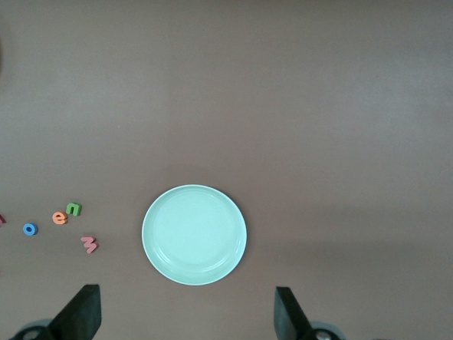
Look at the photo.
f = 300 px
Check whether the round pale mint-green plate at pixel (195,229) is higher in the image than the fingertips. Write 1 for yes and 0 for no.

1

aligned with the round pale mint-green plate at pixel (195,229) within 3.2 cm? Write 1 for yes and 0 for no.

0

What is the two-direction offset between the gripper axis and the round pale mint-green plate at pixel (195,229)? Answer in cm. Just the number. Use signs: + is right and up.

-1.4, -7.5

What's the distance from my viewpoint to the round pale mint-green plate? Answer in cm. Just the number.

57.9

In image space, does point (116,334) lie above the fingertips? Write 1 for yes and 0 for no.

0

